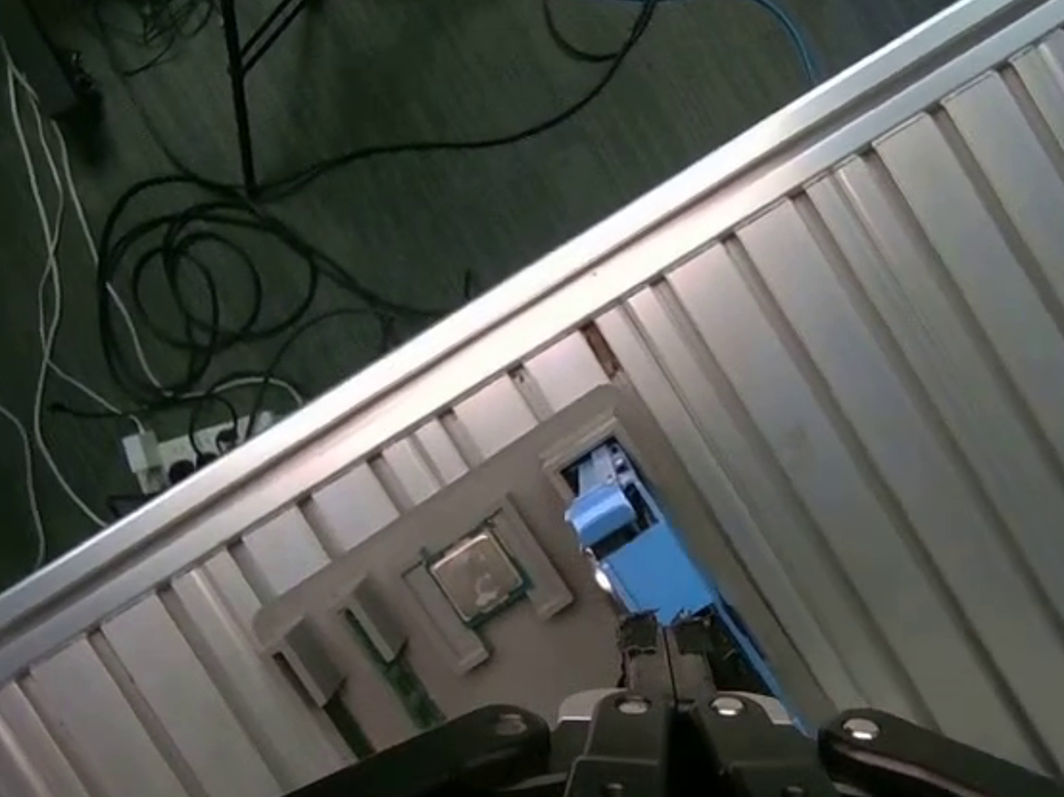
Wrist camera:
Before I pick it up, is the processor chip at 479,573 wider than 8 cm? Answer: no
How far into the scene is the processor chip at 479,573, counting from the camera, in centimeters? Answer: I'd estimate 34.4 cm.
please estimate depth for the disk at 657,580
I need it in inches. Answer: 8.1 in, roughly.
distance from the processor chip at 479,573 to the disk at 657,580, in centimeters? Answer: Close to 15.8 cm.
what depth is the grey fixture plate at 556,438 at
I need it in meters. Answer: Roughly 0.357 m.
